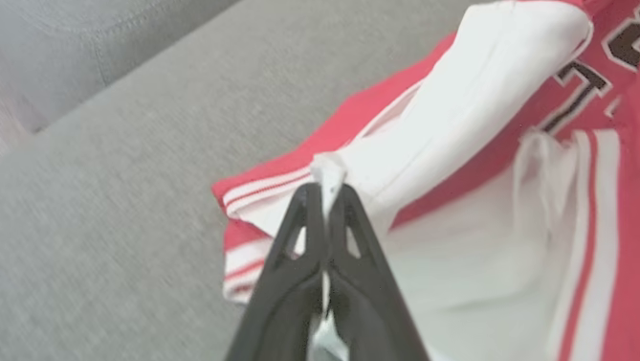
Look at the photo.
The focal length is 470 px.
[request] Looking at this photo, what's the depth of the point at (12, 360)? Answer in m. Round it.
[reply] 0.19
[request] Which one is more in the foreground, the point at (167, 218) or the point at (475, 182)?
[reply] point at (475, 182)
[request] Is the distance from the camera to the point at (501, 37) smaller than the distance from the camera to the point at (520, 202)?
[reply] yes
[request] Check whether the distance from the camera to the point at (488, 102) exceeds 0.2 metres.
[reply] no
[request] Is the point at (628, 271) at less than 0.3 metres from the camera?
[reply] yes
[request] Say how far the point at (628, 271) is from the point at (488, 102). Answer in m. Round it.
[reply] 0.08
